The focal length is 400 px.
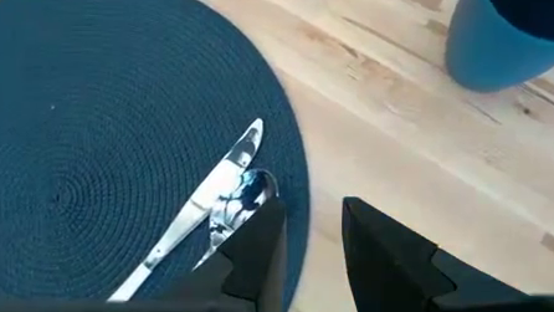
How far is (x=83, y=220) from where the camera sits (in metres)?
0.302

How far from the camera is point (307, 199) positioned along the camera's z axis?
0.288m

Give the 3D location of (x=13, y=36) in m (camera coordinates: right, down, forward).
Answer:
(-0.226, -0.102, 0.340)

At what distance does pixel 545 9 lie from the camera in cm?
25.8

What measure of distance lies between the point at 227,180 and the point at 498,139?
0.640 ft

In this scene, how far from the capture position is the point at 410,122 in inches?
11.50

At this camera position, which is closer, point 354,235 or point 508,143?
point 354,235

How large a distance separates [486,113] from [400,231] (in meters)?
0.244

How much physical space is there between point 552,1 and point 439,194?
14.2 cm

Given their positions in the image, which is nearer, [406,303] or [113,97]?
[406,303]

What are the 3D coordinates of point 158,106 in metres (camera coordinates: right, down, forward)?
(-0.092, -0.039, 0.314)

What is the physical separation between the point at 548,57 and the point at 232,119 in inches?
7.94

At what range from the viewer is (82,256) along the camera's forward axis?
0.297 metres

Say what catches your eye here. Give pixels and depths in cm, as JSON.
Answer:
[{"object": "mat", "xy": [47, 147], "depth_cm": 31.7}]

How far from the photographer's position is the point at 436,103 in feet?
0.961

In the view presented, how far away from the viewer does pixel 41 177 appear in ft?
1.026

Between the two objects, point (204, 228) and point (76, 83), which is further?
point (76, 83)

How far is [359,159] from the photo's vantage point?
0.291 m
